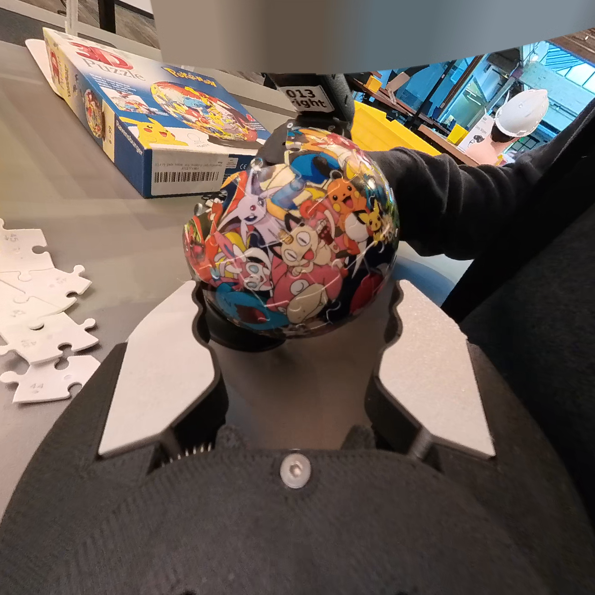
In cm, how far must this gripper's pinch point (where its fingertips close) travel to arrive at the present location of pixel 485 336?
16.3

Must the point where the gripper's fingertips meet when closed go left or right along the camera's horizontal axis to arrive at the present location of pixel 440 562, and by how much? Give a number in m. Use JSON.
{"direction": "right", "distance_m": 0.022}

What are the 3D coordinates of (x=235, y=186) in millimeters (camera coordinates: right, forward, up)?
(-26, 105, 47)

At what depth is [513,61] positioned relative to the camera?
4.669 metres

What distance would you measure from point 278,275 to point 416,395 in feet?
0.215

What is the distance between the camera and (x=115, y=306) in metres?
0.161

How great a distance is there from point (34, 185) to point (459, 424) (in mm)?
298

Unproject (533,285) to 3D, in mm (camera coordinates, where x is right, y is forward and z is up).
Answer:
(159, 168, 8)

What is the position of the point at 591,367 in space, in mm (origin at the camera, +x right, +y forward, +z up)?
(151, 129, -36)

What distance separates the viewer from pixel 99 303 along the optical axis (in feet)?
0.519

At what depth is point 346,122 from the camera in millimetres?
205

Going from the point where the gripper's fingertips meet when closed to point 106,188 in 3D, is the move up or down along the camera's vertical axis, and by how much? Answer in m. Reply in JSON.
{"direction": "up", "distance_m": 0.086}

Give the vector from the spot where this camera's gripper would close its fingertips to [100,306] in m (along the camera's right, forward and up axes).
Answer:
(-0.124, 0.015, -0.016)

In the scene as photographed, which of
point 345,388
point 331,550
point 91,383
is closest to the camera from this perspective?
point 331,550

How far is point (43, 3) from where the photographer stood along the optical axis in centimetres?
210.6

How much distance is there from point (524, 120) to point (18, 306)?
79.31 inches

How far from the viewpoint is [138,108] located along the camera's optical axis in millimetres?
231

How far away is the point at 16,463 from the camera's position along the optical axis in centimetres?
10.4

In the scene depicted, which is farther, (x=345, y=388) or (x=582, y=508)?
(x=345, y=388)

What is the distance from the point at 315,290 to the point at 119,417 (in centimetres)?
7.7

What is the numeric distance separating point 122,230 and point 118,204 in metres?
0.033

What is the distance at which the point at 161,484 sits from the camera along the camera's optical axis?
47 mm

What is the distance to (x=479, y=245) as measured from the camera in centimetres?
29.0

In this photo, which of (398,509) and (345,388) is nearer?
(398,509)

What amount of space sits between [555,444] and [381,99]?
12.366 feet

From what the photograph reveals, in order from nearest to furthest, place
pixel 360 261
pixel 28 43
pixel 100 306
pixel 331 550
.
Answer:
pixel 331 550 < pixel 360 261 < pixel 100 306 < pixel 28 43
